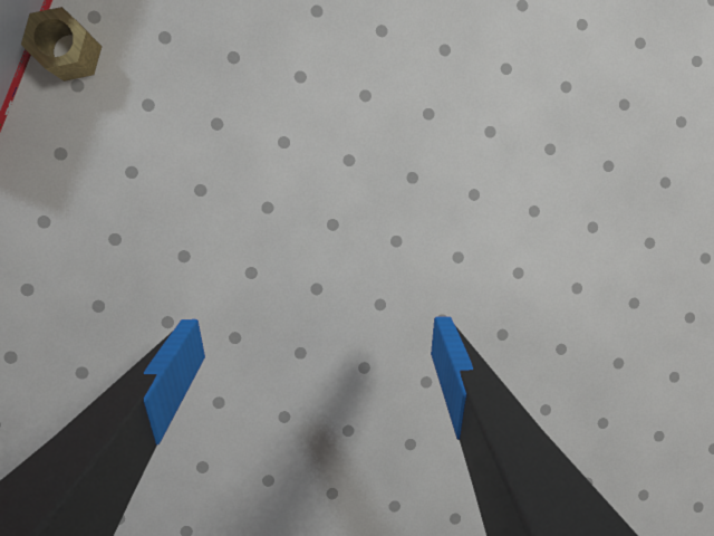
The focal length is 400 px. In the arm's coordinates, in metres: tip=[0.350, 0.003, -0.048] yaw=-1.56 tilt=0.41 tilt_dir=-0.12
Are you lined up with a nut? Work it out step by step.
Nut: pixel (46, 40)
Going straight down, the gripper lands at: (319, 319)
Gap right in the image: about -0.097 m
Gap up in the image: about 0.102 m
Image right, in the arm's axes = (cos(yaw), sin(yaw)) = (cos(-1.56), sin(-1.56)) = (0.011, -1.000)
Image up, in the arm's axes = (-sin(yaw), cos(yaw)) = (1.000, 0.011)
Move = gap right * image right + gap up * image up = -0.097 * (0.011, -1.000) + 0.102 * (1.000, 0.011) = (0.101, 0.098) m
New position = tip + move = (0.350, 0.003) + (0.101, 0.098) = (0.451, 0.101) m
Distance to move = sqrt(0.101^2 + 0.098^2) = 0.141 m
Lined up (within 0.02 m)? 0.141 >= 0.02, so no
